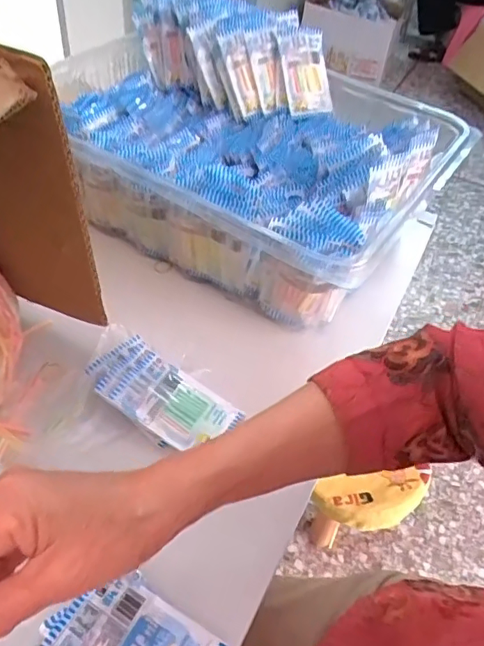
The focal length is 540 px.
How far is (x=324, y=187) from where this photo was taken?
1.876ft

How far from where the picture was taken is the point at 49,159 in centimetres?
38.4

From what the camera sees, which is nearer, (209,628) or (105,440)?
(209,628)

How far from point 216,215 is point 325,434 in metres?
0.24

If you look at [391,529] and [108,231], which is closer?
[108,231]

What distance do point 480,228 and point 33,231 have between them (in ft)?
6.68

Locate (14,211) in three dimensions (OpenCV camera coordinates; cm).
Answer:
(-18.2, -8.9, 44.1)

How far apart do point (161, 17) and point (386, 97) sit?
297 mm

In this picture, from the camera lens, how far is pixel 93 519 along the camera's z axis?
253 millimetres

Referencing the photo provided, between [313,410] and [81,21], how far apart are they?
1.53m

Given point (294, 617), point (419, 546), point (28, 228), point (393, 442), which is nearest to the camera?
point (393, 442)

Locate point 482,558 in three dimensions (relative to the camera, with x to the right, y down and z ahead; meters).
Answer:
(0.492, 0.482, 1.100)

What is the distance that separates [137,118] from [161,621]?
1.794 ft

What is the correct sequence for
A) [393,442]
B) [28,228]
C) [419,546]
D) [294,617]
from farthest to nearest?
1. [419,546]
2. [294,617]
3. [28,228]
4. [393,442]

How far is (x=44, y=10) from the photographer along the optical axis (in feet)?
4.32

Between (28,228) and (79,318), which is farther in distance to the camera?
(79,318)

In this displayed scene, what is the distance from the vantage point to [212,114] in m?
0.71

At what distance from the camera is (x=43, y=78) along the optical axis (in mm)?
338

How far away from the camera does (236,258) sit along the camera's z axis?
1.795ft

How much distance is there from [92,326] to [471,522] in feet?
3.20

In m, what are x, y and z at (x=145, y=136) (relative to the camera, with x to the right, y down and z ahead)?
(-0.114, -0.218, 0.644)

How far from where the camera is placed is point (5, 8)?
1360mm

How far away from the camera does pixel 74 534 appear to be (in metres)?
0.25
